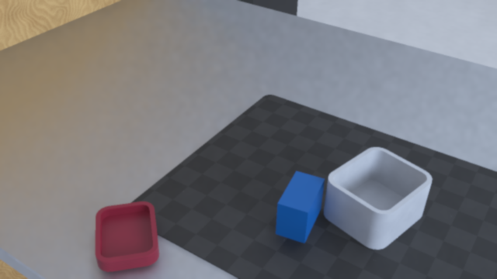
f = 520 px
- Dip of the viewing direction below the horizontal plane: 36°
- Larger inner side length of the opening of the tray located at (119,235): 8.9 centimeters
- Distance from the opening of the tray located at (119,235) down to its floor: 1.2 centimeters
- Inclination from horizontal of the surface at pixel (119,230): 0°
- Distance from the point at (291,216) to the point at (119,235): 22.9 centimeters
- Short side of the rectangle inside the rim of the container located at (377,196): 9.1 centimeters
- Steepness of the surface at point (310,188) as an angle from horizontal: 0°
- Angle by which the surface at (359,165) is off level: 90°
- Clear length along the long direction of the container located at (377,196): 10.7 centimeters
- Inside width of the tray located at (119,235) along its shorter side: 6.6 centimeters
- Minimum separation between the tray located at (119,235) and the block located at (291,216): 15.7 centimeters
